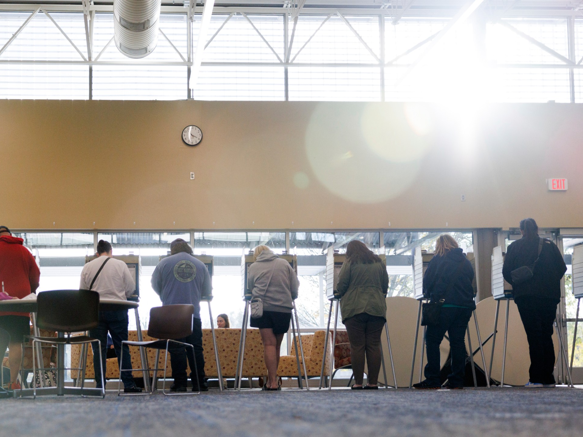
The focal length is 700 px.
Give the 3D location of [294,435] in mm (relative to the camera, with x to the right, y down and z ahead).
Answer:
(7, 611, 1979)

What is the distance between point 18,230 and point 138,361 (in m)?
2.63

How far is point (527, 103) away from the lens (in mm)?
9985

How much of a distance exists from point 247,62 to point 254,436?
8960mm

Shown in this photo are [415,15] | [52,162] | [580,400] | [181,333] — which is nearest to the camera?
[580,400]

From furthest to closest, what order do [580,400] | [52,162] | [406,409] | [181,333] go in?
[52,162] > [181,333] > [580,400] > [406,409]

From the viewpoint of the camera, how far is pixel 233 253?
9.37 m

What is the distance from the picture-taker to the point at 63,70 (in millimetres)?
10084

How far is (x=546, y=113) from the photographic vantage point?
9.96 metres

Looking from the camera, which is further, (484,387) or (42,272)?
(42,272)

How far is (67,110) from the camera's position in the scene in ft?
30.2

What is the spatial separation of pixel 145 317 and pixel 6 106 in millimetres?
3337

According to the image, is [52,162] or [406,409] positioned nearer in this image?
[406,409]

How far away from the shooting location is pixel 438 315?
6.15 meters

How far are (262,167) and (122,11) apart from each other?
2.73 metres

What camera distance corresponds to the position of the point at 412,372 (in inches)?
256

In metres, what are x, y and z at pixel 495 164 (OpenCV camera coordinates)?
(2.78, -0.73, 9.71)

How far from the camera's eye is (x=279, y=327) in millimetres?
6250

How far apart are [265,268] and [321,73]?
16.3ft

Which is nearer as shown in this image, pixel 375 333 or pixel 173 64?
pixel 375 333

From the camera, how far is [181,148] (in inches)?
365

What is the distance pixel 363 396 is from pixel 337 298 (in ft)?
8.00

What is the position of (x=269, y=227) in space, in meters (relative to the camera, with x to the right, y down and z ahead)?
(-0.29, 0.11, 9.28)
